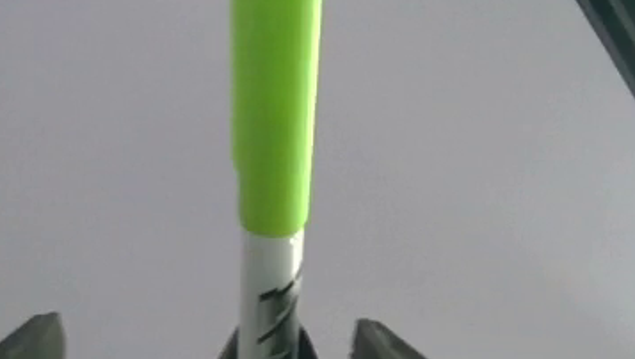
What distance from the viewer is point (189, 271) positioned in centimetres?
80.3

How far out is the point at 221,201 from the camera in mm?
819

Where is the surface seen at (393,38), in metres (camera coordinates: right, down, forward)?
(0.079, -0.152, 0.863)

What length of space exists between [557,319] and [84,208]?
512 mm

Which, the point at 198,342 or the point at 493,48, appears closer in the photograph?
the point at 198,342

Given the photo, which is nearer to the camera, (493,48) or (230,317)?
(230,317)

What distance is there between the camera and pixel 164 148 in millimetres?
823

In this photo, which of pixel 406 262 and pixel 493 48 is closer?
pixel 406 262

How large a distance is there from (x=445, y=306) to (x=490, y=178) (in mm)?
145

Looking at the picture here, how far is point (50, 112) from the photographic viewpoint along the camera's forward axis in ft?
2.673

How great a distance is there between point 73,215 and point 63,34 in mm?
203

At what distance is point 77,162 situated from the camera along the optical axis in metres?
0.809

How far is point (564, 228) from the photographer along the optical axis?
838 millimetres

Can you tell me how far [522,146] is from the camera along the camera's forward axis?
0.850 metres

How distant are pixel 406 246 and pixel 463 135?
134mm

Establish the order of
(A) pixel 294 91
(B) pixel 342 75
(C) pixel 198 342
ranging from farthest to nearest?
(B) pixel 342 75, (C) pixel 198 342, (A) pixel 294 91

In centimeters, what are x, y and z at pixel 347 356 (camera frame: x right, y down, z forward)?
(2.9, 18.3, 78.6)

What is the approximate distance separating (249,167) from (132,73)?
75.3cm

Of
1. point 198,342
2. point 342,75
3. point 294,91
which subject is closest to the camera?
point 294,91

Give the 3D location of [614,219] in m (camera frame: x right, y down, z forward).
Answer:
(0.308, 0.044, 0.844)

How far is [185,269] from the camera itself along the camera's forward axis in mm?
803

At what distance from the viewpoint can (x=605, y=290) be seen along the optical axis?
830 millimetres
